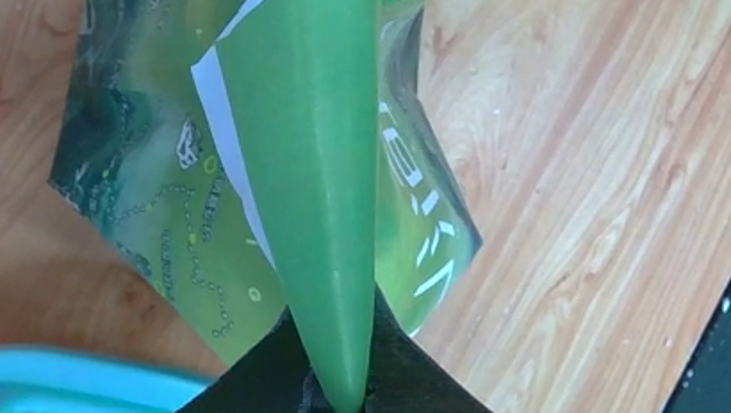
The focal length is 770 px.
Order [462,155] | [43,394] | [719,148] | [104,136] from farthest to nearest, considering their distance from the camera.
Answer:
1. [719,148]
2. [462,155]
3. [43,394]
4. [104,136]

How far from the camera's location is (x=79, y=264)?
14.33 inches

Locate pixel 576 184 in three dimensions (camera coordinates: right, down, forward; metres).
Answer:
(0.110, -0.012, 0.407)

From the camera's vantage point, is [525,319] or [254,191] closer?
[254,191]

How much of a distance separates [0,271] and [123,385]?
4.82 inches

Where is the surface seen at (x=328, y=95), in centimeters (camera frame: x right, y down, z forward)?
(-0.4, -1.3, 8.9)

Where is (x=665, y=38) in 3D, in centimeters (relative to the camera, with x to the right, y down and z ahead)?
(15.9, -9.0, 41.0)

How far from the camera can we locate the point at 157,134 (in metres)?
0.218

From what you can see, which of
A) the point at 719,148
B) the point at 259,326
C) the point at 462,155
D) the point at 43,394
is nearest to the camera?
the point at 259,326

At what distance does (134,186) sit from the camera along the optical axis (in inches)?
8.70

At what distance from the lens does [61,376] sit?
0.272 meters

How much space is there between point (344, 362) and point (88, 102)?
19.4 cm

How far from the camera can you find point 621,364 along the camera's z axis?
419 mm

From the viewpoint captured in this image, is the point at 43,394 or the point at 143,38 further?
the point at 43,394

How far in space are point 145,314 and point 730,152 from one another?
0.319 m

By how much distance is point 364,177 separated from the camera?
0.094 metres

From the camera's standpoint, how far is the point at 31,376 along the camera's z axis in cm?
27.1

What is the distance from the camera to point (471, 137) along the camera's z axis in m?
0.395

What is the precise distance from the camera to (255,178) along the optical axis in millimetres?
93

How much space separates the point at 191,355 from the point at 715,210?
28.8 centimetres

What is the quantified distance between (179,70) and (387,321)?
10.9 cm

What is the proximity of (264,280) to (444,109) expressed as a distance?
0.222 metres

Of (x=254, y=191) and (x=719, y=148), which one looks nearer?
(x=254, y=191)
